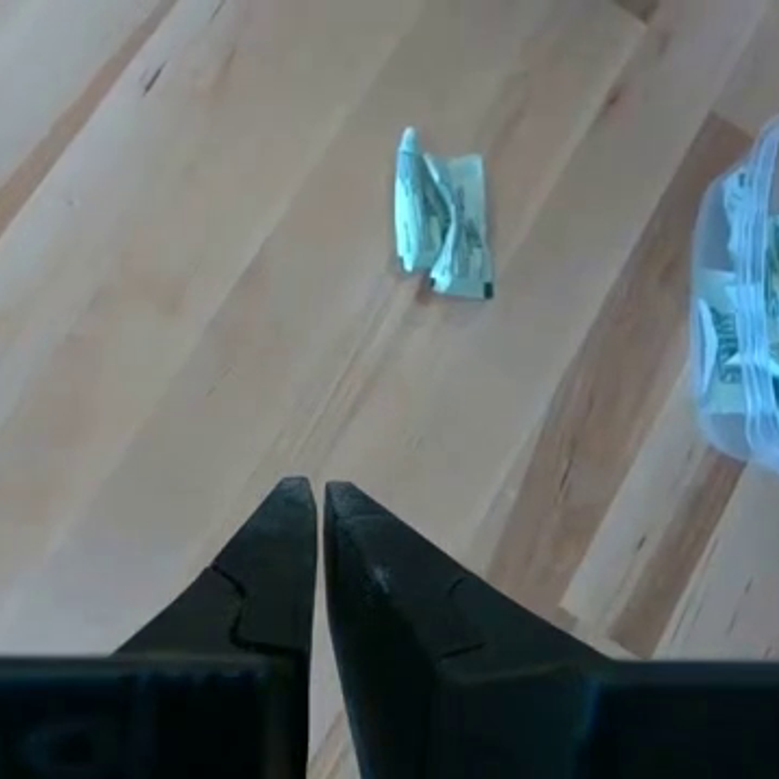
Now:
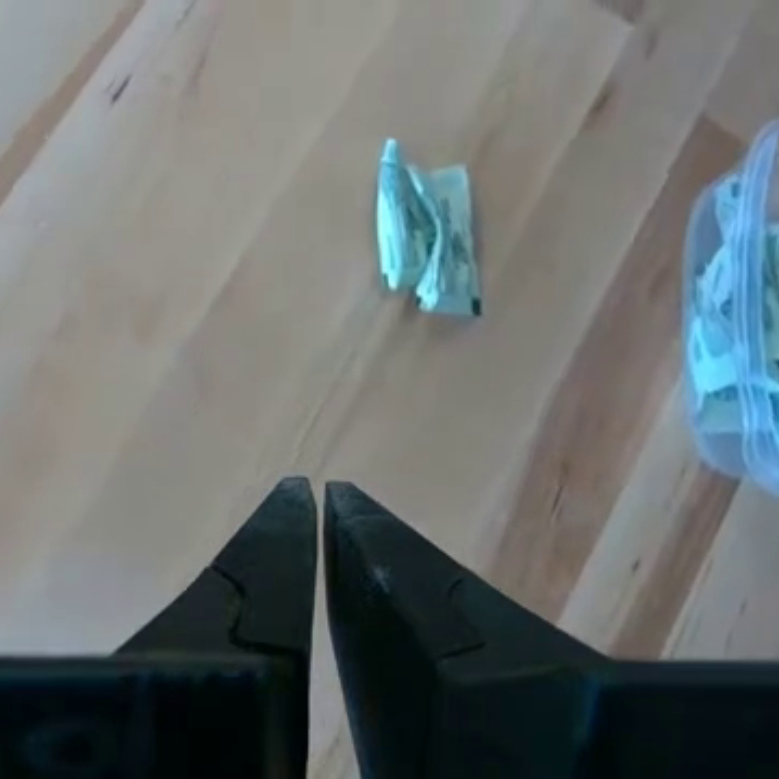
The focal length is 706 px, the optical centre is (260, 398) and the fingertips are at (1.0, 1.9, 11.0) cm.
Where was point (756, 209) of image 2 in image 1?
[762, 198]
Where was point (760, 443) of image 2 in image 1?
[764, 425]
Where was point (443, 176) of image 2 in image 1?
[459, 166]
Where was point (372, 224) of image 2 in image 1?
[389, 210]
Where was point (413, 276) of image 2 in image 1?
[428, 260]
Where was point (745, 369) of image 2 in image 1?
[750, 353]
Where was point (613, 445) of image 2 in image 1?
[620, 426]
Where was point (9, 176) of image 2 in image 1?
[46, 160]
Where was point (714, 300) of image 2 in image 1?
[721, 286]
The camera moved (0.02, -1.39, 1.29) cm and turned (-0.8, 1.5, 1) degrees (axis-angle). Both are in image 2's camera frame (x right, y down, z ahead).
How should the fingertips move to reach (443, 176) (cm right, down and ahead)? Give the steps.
Match in image 1: (459, 166)
Lens distortion: small
With the camera's turn undone = (459, 166) rotated by (0.8, -1.5, -1) degrees = (436, 153)
Disparity in y = 153 - 176 = -23 px
Pixels from centre = 153 - 398 = -245 px
Depth = (focal length * move down - pixels from centre * move ahead) / disparity = (706 * (-1.39) - (-245) * 1.29) / (-23) = (-981.34 - (-316.05)) / (-23) = -665.29 / (-23) = 28.9 cm
Right of the camera = (x - centre x) * depth / focal length = (443 - 260) * 28.9 / 706 = 7.5 cm
Down from the camera = (y - centre y) * depth / focal length = (176 - 398) * 28.9 / 706 = -9.1 cm
Offset = (right, down, depth) - fingertips = (7.5, -9.1, 28.9) - (1.0, 1.9, 11.0) = (6.5, -11.0, 17.9) cm
Is that point where the fingertips would close? no
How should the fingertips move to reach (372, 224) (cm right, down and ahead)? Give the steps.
Match in image 1: (389, 210)
Lens distortion: small
With the camera's turn undone = (389, 210) rotated by (0.8, -1.5, -1) degrees = (367, 198)
Disparity in y = 198 - 224 = -26 px
Pixels from centre = 198 - 398 = -200 px
Depth = (focal length * move down - pixels from centre * move ahead) / disparity = (706 * (-1.39) - (-200) * 1.29) / (-26) = (-981.34 - (-258)) / (-26) = -723.34 / (-26) = 27.8 cm
Right of the camera = (x - centre x) * depth / focal length = (372 - 260) * 27.8 / 706 = 4.4 cm
Down from the camera = (y - centre y) * depth / focal length = (224 - 398) * 27.8 / 706 = -6.9 cm
Offset = (right, down, depth) - fingertips = (4.4, -6.9, 27.8) - (1.0, 1.9, 11.0) = (3.4, -8.8, 16.8) cm
Is that point where the fingertips would close? no
